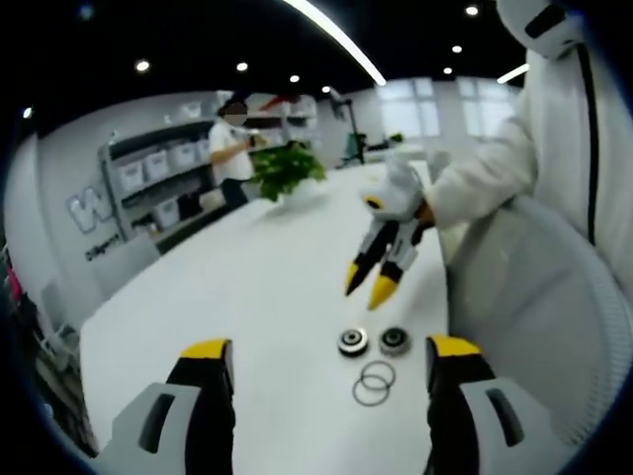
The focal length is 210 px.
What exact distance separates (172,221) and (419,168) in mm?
2401

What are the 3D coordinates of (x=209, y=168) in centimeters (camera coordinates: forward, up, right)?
(248.6, 102.3, -158.7)

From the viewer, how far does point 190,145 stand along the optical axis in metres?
1.749

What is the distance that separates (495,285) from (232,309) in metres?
0.493

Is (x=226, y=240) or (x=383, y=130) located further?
(x=383, y=130)

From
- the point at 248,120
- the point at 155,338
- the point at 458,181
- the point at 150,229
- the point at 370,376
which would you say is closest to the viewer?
the point at 370,376

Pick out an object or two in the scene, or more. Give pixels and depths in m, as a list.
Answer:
- potted plant [287,171]: 0.844 m

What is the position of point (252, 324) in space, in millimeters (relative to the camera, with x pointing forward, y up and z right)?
(359, -153, -133)

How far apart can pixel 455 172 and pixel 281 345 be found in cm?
39.0

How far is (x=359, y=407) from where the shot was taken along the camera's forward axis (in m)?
0.188

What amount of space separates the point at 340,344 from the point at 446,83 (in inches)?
212.74

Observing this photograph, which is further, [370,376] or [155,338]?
[155,338]

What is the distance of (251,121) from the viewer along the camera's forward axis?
2.608 m

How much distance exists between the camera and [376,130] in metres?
4.296

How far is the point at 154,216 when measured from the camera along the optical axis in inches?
68.68

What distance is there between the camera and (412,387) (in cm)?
19.2

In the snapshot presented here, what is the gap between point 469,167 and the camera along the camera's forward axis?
25.8 centimetres

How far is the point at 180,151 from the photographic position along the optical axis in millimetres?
1659
